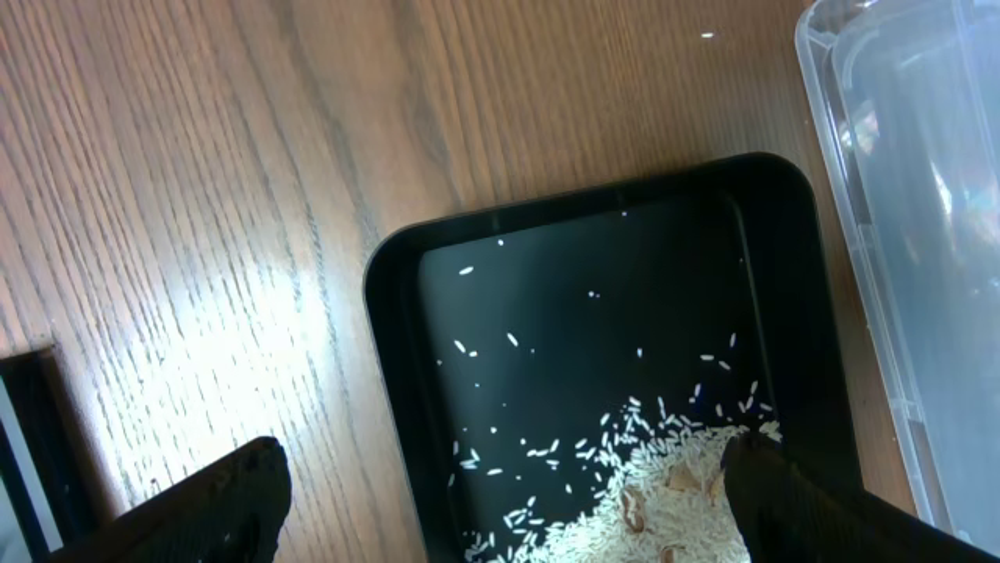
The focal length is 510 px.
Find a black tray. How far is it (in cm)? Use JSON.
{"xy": [692, 247], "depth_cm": 24.3}
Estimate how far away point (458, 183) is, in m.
0.234
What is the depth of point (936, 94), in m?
0.243
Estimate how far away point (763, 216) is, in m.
0.233
